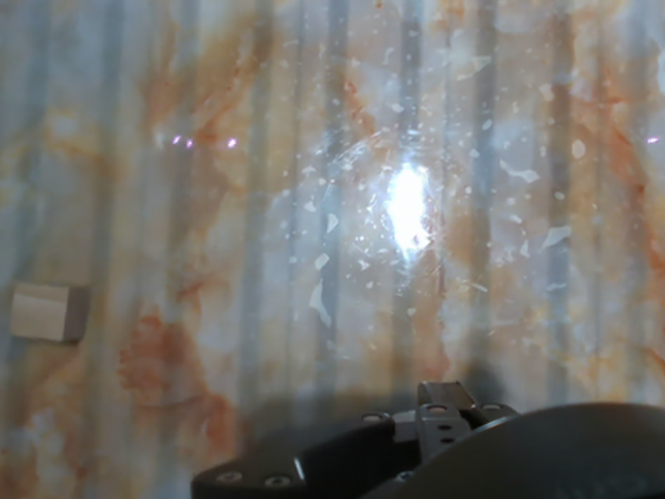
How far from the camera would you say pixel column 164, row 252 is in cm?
~37.4 cm
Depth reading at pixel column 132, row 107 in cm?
~38.0 cm
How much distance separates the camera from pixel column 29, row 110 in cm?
~38.0 cm
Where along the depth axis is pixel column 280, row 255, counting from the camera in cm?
~37.3 cm
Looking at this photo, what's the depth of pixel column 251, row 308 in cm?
~37.1 cm
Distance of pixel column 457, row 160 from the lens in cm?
~37.5 cm
